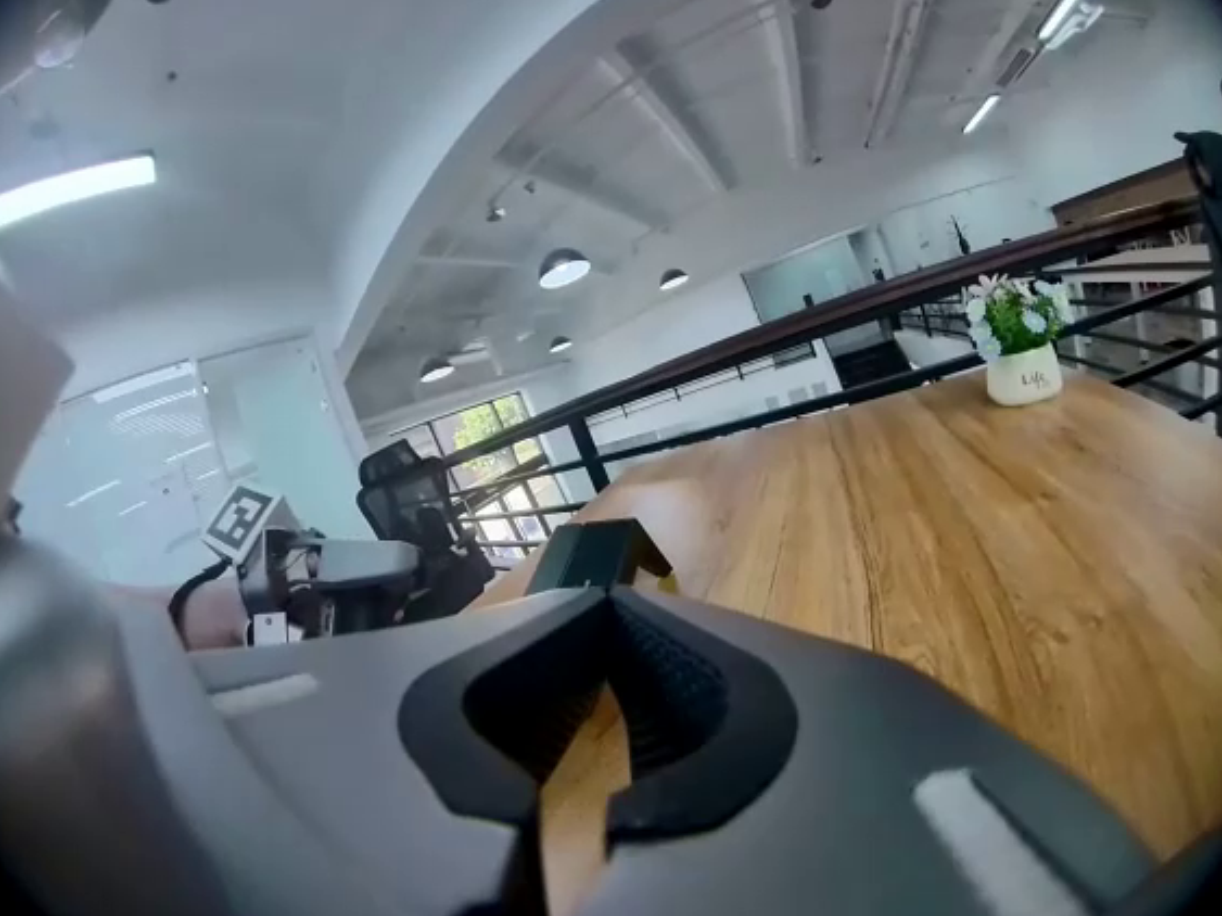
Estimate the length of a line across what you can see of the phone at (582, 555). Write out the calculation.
Real size ≈ 14.1 cm
Edge pixels: (538, 559), (658, 550)
Apparent size = √((658 − 538)² + (559 − 550)²) = 120 px
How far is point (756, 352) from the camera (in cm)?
82.1
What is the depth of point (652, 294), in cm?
591.7
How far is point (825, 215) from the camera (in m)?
4.247
